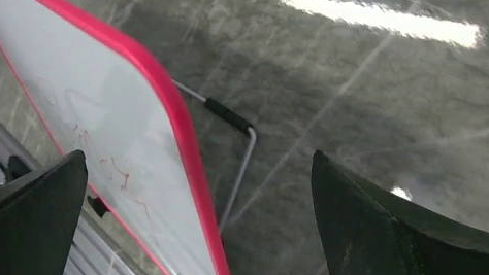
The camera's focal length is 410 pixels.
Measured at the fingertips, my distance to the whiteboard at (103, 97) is 7.1 cm.
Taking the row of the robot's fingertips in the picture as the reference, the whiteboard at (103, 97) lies above it.
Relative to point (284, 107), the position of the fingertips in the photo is lower.
